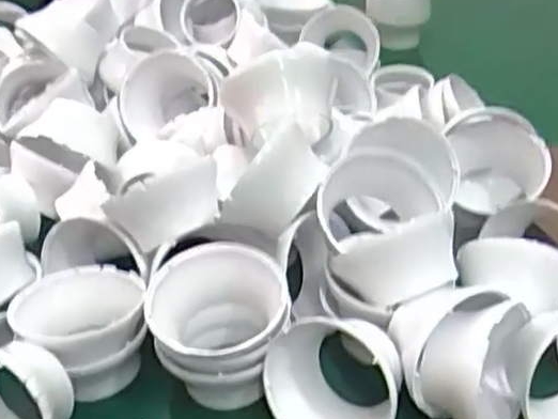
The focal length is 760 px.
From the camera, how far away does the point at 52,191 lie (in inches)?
15.72

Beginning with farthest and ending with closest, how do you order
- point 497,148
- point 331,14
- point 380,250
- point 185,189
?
1. point 331,14
2. point 497,148
3. point 185,189
4. point 380,250

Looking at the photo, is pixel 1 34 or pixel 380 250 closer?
pixel 380 250

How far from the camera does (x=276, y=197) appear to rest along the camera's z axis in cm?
30.6

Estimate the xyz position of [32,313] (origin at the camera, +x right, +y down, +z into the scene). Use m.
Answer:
(-0.099, 0.042, 0.312)

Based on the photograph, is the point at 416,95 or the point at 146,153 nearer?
the point at 146,153

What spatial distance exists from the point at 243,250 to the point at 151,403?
0.239 feet

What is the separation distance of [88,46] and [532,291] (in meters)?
0.288

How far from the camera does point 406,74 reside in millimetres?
469

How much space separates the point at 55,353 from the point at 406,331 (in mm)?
135

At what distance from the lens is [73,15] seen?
456 mm

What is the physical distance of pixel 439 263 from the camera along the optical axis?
311 mm

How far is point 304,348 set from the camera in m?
0.305

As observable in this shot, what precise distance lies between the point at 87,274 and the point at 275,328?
0.099 m

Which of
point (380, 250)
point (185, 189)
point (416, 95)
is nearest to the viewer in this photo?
point (380, 250)

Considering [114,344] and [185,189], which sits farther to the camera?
[185,189]

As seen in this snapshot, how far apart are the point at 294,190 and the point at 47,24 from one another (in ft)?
0.722

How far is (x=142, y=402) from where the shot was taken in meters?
0.312

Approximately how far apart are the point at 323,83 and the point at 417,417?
14.1cm

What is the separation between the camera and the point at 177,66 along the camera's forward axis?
0.434 meters

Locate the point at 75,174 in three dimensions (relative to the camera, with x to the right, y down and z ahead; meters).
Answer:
(-0.103, -0.017, 0.396)

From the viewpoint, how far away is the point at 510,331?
293mm

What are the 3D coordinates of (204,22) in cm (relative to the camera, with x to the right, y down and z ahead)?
(-4.7, -11.9, 50.0)
